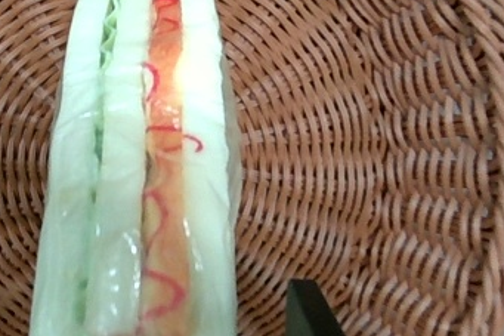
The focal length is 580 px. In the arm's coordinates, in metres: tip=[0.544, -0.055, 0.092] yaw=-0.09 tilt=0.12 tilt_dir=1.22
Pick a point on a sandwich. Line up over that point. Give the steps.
Sandwich: at (138, 188)
Going straight down, the gripper lands at: (128, 290)
Offset right in the picture: about 0.003 m
Offset up in the picture: about 0.031 m
Picture right, in the arm's axes = (cos(yaw), sin(yaw)) = (cos(-0.09), sin(-0.09)) = (0.996, -0.090)
Picture up, in the arm's axes = (-sin(yaw), cos(yaw)) = (0.090, 0.996)
Move = offset right * picture right + offset up * picture up = 0.003 * (0.996, -0.090) + 0.031 * (0.090, 0.996) = (0.006, 0.031) m
New position = tip + move = (0.544, -0.055) + (0.006, 0.031) = (0.550, -0.024) m
Length of the move = sqrt(0.006^2 + 0.031^2) = 0.032 m
Lined up before moving (within 0.02 m)? 0.032 >= 0.02, so no
